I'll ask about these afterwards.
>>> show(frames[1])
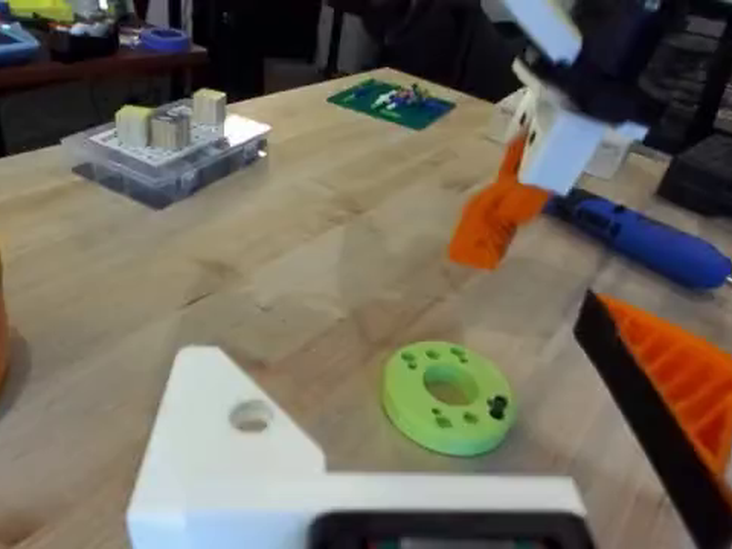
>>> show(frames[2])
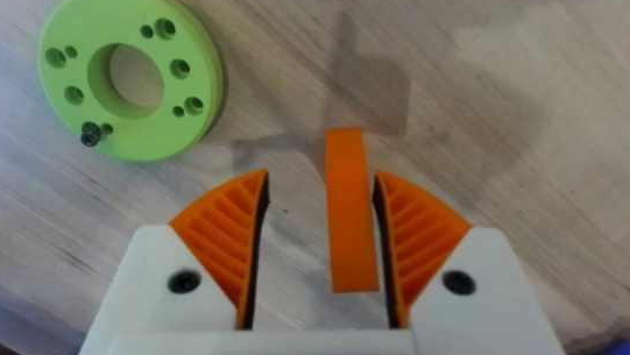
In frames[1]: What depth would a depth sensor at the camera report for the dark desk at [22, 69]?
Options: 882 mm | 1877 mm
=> 882 mm
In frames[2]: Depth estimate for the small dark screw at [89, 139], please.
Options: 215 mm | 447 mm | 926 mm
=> 215 mm
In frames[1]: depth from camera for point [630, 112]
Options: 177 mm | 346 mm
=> 346 mm
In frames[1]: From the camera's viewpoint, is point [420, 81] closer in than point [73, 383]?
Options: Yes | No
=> No
